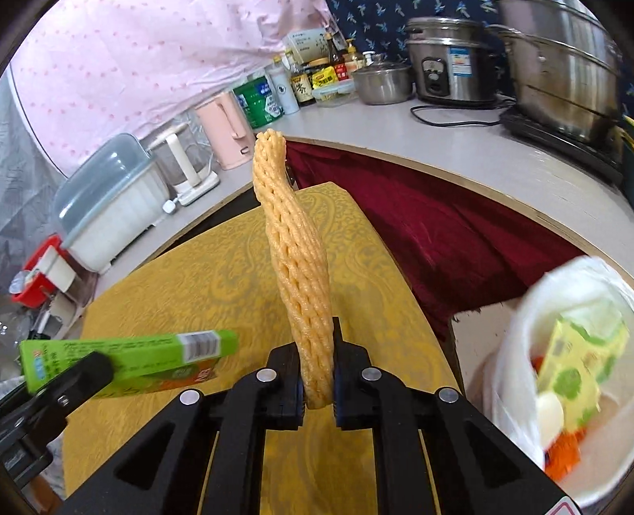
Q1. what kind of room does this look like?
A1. a kitchen

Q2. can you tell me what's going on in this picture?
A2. a black gripper is holding up a pale orange braided rope-like item over a yellow patterned surface, with pots, bottles and other kitchen things on a counter behind it.

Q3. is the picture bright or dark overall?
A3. bright and well lit

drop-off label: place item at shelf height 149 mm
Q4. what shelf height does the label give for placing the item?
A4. the label says 149 mm.

Q5. distance camera the white bag @ <526, 317>
Give it in mm. Roughly is fine.
A5. 141 mm.

Q6. Checking: how far is the dark red cloth @ <438, 236> from my camera right now in mm? Roughly is fine.
A6. 550 mm.

